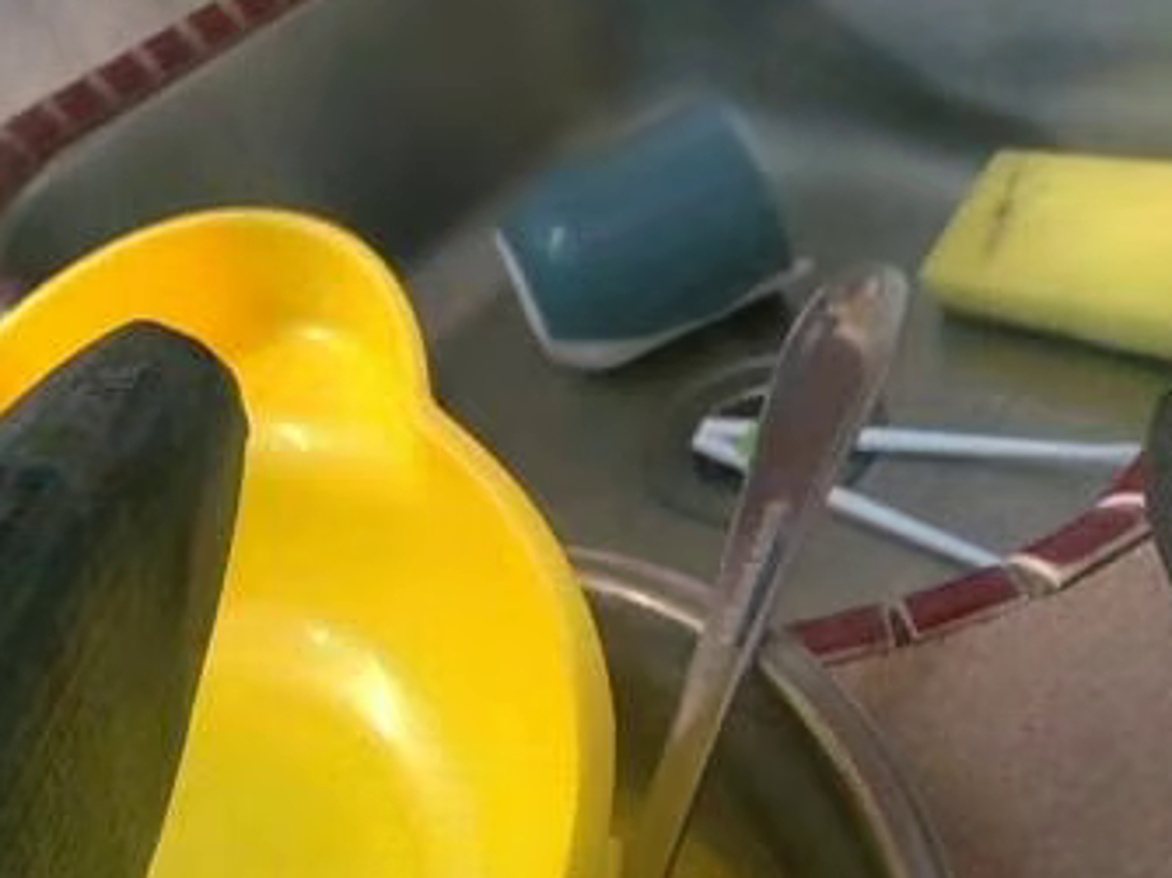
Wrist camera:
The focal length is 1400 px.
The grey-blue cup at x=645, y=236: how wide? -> 9.6 cm
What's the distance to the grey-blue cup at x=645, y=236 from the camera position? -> 49.9 cm
